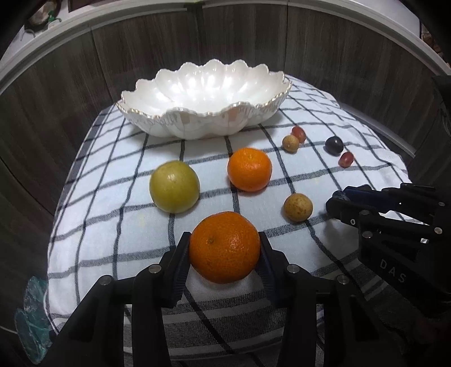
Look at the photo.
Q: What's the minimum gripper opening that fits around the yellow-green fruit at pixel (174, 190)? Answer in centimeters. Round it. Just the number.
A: 5
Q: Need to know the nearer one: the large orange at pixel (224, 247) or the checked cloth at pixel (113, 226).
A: large orange
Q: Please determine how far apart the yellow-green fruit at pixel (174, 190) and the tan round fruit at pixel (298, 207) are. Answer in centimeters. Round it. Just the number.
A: 11
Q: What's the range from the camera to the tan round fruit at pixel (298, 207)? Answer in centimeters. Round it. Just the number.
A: 14
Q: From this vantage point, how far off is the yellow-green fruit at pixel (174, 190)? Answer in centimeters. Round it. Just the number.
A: 14
